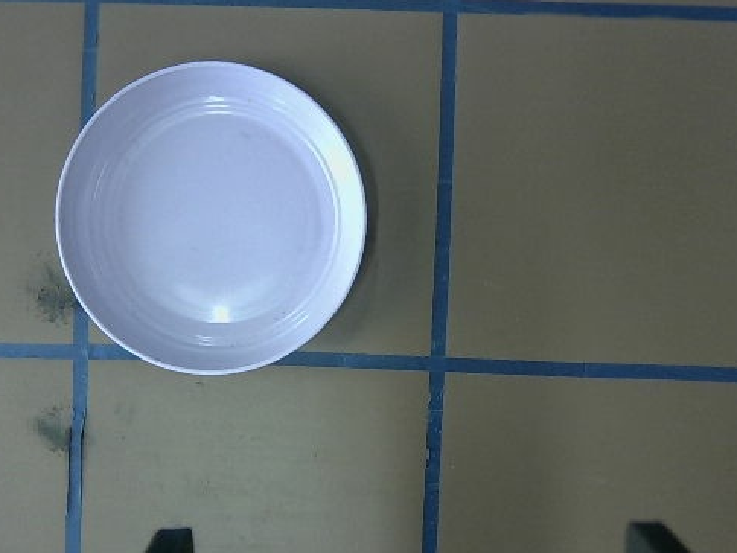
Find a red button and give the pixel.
I don't see any red button in this image.
